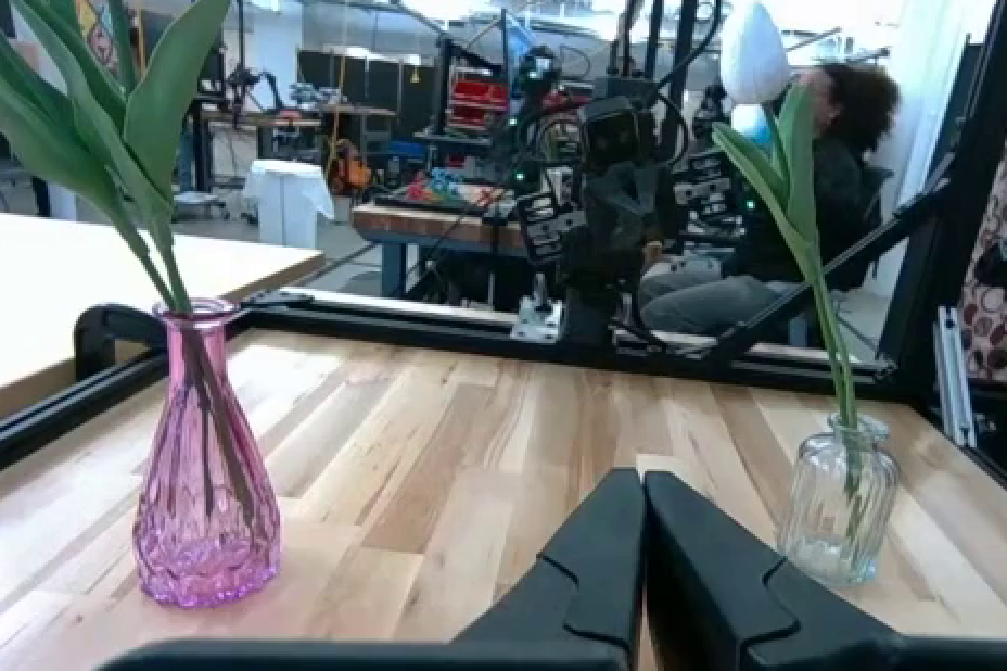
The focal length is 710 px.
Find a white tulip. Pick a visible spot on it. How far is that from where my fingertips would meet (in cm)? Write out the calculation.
Where the fingertips would meet: at (649, 506), depth ≈ 11.0 cm
White tulip: at (756, 72), depth ≈ 34.5 cm
Ahead = object depth - fingertip depth = 34.5 - 11.0 = 23.5 cm
Right of the fingertips ≈ 7.5 cm
Down from the fingertips ≈ -17.2 cm
Straight-line distance = sqrt(ahead^2 + right^2 + down^2) = sqrt(23.5^2 + 7.5^2 + (-17.2)^2) = 30.1 cm
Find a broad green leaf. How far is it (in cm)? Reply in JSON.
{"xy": [157, 105], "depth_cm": 25.6}
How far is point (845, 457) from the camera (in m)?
0.39
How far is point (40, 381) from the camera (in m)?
0.60
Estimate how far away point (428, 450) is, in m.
0.54
